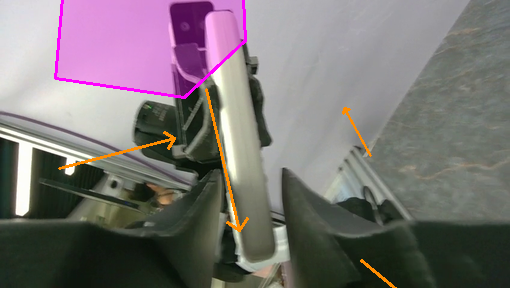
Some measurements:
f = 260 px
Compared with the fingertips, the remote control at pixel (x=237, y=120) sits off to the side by 0.6 centimetres left.
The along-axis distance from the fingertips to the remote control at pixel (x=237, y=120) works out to 0.8 centimetres.
